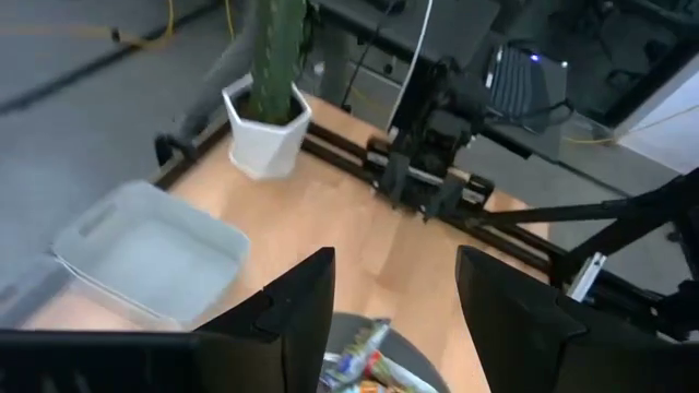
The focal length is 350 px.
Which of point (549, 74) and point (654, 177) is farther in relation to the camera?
point (654, 177)

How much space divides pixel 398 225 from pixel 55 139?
1.728 m

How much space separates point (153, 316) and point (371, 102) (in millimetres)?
2326

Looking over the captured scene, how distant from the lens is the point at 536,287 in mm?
75

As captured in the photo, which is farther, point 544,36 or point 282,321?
point 544,36

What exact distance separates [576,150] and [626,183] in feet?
1.478

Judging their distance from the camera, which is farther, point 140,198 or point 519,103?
point 519,103

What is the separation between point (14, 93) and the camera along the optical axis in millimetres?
1676

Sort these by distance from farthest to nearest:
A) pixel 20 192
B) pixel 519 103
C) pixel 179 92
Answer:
1. pixel 179 92
2. pixel 20 192
3. pixel 519 103

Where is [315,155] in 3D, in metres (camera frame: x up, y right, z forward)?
(0.093, -0.079, 0.741)

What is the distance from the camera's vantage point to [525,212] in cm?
65.2

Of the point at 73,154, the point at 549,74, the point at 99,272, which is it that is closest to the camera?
the point at 99,272

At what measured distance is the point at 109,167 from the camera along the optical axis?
1.574 m

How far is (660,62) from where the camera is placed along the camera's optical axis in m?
2.717

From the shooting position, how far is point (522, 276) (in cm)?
8.1

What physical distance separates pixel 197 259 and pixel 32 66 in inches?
81.57

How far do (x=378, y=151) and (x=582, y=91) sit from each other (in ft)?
11.341

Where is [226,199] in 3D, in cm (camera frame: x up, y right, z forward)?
(0.1, -22.0, 61.4)

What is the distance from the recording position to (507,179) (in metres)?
2.377

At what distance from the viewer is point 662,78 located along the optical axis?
270.0 cm

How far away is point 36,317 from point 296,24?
1.630 ft

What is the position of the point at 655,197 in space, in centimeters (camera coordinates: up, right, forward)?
(0.4, 46.6, 53.6)

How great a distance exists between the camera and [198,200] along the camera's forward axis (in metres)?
0.595
